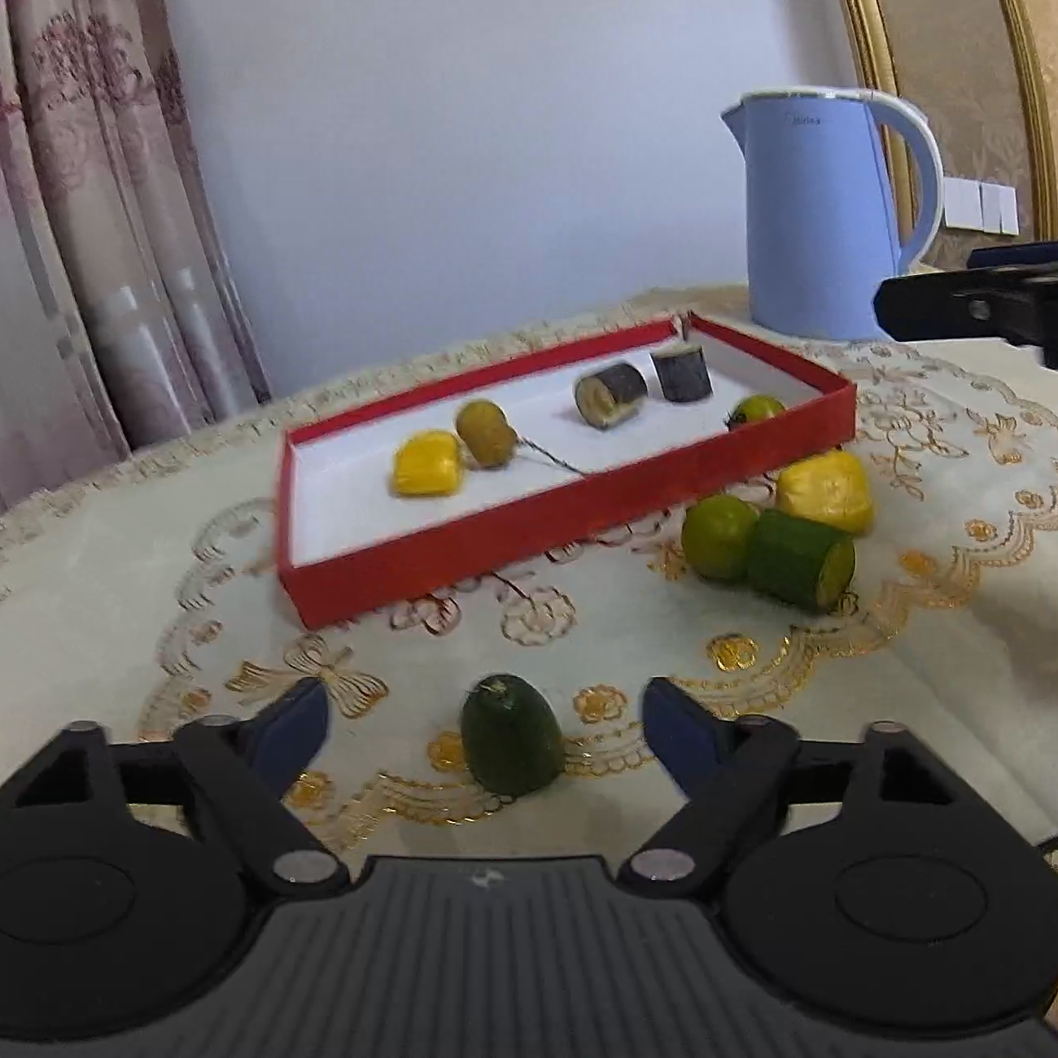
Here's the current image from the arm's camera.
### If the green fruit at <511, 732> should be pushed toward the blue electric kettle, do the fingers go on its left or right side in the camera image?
left

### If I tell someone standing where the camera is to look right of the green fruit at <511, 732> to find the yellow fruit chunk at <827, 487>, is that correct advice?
yes

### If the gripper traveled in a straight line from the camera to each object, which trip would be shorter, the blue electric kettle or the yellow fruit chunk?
the yellow fruit chunk

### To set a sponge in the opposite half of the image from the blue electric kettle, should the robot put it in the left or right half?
left

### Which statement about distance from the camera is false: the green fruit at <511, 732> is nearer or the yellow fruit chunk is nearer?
the yellow fruit chunk is nearer

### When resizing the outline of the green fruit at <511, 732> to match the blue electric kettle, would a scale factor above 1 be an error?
no

